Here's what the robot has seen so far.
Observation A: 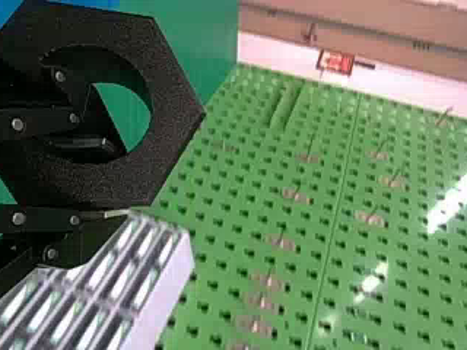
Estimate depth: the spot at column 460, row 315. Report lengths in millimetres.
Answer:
638 millimeters
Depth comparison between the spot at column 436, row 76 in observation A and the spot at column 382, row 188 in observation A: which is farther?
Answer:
the spot at column 436, row 76 in observation A
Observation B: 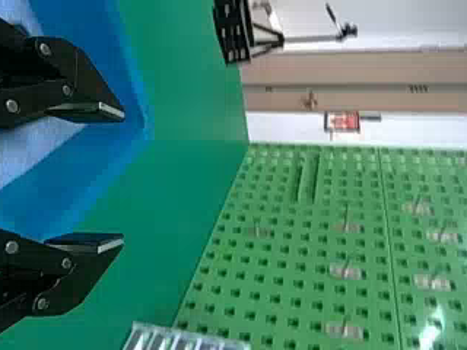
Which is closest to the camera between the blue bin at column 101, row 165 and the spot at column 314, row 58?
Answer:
the blue bin at column 101, row 165
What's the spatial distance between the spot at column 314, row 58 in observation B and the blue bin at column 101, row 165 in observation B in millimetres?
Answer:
2191 millimeters
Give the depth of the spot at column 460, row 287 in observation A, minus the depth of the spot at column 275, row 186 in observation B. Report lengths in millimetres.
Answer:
-386 millimeters
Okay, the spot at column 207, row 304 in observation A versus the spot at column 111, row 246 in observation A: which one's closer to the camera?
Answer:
the spot at column 111, row 246 in observation A
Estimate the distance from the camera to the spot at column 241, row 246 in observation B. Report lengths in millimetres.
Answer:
882 millimeters
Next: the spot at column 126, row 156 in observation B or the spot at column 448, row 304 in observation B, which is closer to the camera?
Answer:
the spot at column 126, row 156 in observation B
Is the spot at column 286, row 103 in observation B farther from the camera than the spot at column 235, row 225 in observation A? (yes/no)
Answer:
yes
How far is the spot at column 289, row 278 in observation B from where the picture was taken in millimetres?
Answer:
781 millimeters
